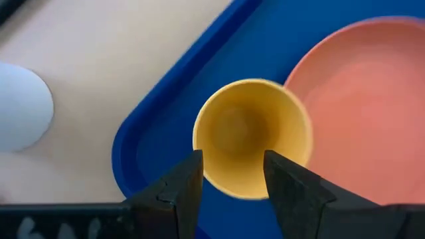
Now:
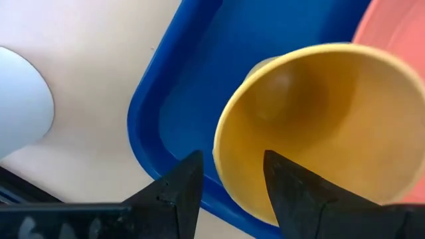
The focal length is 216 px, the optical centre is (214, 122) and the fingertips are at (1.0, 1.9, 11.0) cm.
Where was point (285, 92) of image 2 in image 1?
[239, 130]
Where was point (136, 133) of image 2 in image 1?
[121, 149]
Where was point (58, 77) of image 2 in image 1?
[65, 99]
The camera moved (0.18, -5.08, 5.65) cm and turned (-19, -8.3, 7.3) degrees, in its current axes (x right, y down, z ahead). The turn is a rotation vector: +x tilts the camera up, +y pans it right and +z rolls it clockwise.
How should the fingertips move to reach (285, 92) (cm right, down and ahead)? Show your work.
In image 1: (239, 130)
Lens distortion: small
Corrected for the turn = (239, 130) rotated by (19, 8.3, -7.3) degrees = (270, 50)
Shift in y = 50 - 92 = -42 px
Pixels from centre = 50 - 122 = -72 px
Depth = (focal length × move down - pixels from centre × move ahead) / shift = (216 × (-5.08) - (-72) × 5.65) / (-42) = (-1097.28 - (-406.8)) / (-42) = -690.48 / (-42) = 16.4 cm
Right of the camera = (x - centre x) × depth / focal length = (285 - 214) × 16.4 / 216 = 5.4 cm
Down from the camera = (y - centre y) × depth / focal length = (92 - 122) × 16.4 / 216 = -2.3 cm
From the fingertips = (right, down, depth) - fingertips = (5.4, -2.3, 16.4) - (1.0, 1.9, 11.0) = (4.4, -4.2, 5.4) cm
If I closed now, would that point be between the fingertips? no
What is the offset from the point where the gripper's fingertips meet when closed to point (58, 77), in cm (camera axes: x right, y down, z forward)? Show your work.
In image 1: (65, 99)
Lens distortion: small
Corrected for the turn = (65, 99) rotated by (19, 8.3, -7.3) degrees = (92, 45)
Shift in x = 92 - 58 = 34 px
Pixels from centre = 92 - 214 = -122 px
Depth = (focal length × move right - pixels from centre × move ahead) / shift = (216 × 0.18 - (-122) × 5.65) / 34 = (38.88 - (-689.3)) / 34 = 728.18 / 34 = 21.4 cm
Right of the camera ≈ -15.7 cm
Down from the camera ≈ -4.5 cm
From the fingertips = (right, down, depth) - fingertips = (-15.7, -4.5, 21.4) - (1.0, 1.9, 11.0) = (-16.7, -6.4, 10.4) cm
If I closed now, would that point be between the fingertips? no
